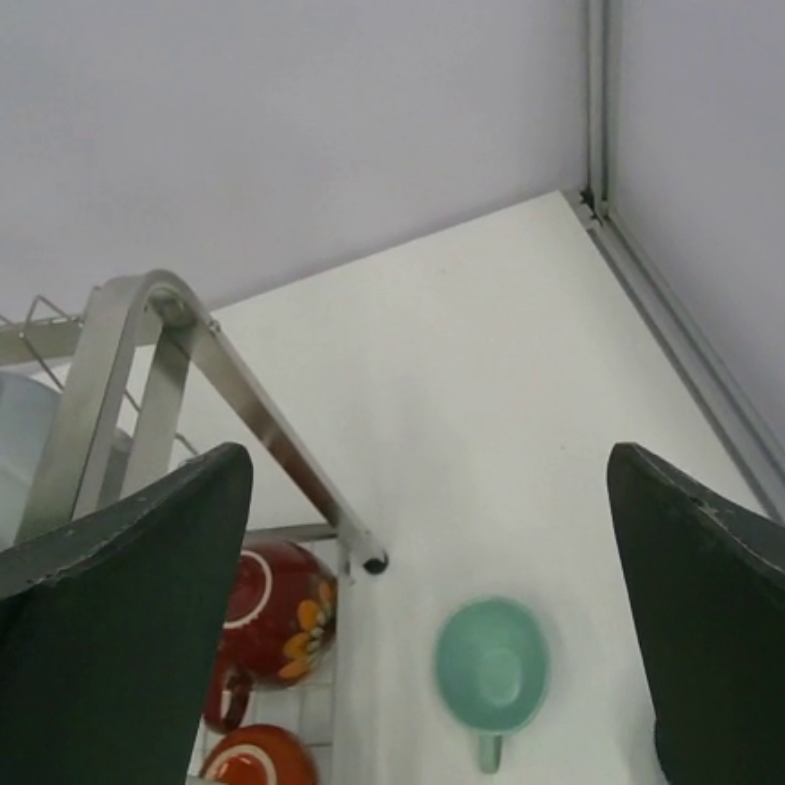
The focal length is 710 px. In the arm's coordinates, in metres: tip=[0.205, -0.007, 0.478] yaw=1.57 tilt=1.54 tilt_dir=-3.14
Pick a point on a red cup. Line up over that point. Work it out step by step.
Red cup: at (273, 615)
Going straight down, the gripper lands at: (554, 775)
Error right in the image ≈ -0.181 m
Error up in the image ≈ 0.090 m
Image right, in the arm's axes = (cos(yaw), sin(yaw)) = (cos(1.57), sin(1.57)) = (0.001, 1.000)
Image up, in the arm's axes = (-sin(yaw), cos(yaw)) = (-1.000, 0.001)
Move = error right × image right + error up × image up = -0.181 × (0.001, 1.000) + 0.090 × (-1.000, 0.001) = (-0.090, -0.181) m
Target = tip + move = (0.205, -0.007) + (-0.090, -0.181) = (0.115, -0.188) m
Length of the move = √((-0.090)² + (-0.181)²) = 0.202 m
Already lined up (within 0.02 m)? 0.202 ≥ 0.02, so no
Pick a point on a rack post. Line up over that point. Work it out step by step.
Rack post: at (220, 381)
Going straight down, the gripper lands at: (554, 775)
Error right in the image ≈ -0.145 m
Error up in the image ≈ 0.149 m
Image right, in the arm's axes = (cos(yaw), sin(yaw)) = (cos(1.57), sin(1.57)) = (0.001, 1.000)
Image up, in the arm's axes = (-sin(yaw), cos(yaw)) = (-1.000, 0.001)
Move = error right × image right + error up × image up = -0.145 × (0.001, 1.000) + 0.149 × (-1.000, 0.001) = (-0.149, -0.145) m
Target = tip + move = (0.205, -0.007) + (-0.149, -0.145) = (0.056, -0.152) m
Length of the move = √((-0.149)² + (-0.145)²) = 0.208 m
Already lined up (within 0.02 m)? 0.208 ≥ 0.02, so no
